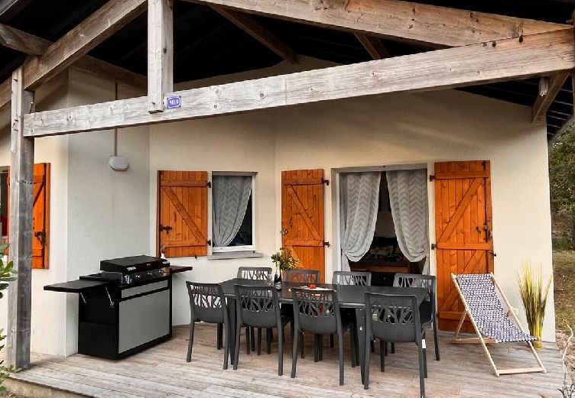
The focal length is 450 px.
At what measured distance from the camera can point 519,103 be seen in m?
5.19

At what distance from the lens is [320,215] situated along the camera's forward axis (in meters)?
6.22

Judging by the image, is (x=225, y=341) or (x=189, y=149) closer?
(x=225, y=341)

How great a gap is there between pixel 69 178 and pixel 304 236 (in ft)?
10.1

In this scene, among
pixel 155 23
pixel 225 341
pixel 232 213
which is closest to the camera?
pixel 155 23

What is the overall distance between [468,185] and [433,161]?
496 millimetres

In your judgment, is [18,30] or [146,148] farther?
[146,148]

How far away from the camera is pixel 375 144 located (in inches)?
231

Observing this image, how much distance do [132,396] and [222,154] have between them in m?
3.38

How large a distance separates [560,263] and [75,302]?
1102 cm

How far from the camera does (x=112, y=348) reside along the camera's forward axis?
4.56 m

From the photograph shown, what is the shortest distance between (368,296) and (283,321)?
1.07 meters

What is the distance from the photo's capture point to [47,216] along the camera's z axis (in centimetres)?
485

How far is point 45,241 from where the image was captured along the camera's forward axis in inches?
191

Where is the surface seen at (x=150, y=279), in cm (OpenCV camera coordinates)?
(-147, 85, 490)

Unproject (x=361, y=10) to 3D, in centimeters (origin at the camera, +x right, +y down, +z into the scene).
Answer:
(49, -125, 288)

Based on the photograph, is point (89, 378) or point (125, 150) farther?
point (125, 150)

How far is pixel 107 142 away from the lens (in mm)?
5190

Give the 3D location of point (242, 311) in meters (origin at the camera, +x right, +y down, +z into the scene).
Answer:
(-0.42, 1.04, 4.29)

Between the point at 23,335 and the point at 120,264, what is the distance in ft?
3.41

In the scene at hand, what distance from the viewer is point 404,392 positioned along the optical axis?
369 centimetres

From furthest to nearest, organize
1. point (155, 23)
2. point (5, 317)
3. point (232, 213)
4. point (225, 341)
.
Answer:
point (232, 213), point (5, 317), point (225, 341), point (155, 23)

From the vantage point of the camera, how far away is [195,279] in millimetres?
6020
